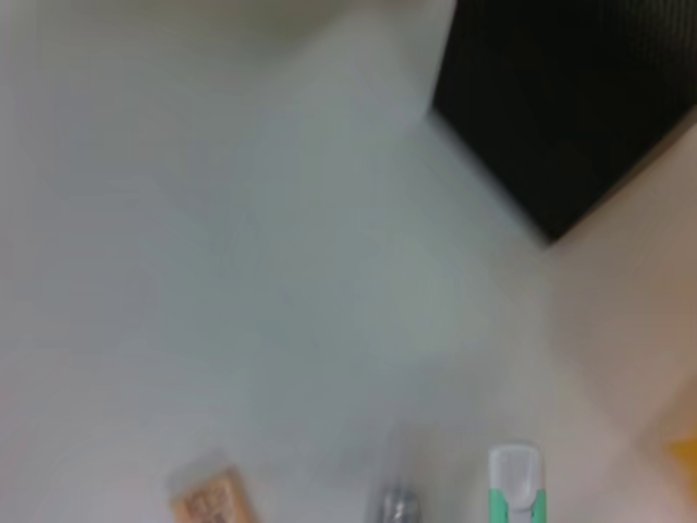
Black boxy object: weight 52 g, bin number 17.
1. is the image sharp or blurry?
Soft and somewhat blurry
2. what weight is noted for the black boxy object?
52 g
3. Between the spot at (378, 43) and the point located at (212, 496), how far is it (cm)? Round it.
18 centimetres
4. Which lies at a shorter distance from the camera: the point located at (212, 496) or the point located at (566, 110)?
The point located at (566, 110)
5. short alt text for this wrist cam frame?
Pale tabletop with a few objects at the edges
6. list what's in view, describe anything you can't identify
Black boxy object, tan block with markings, shiny clear or metallic item, white and green item, yellow-orange item, pale surface
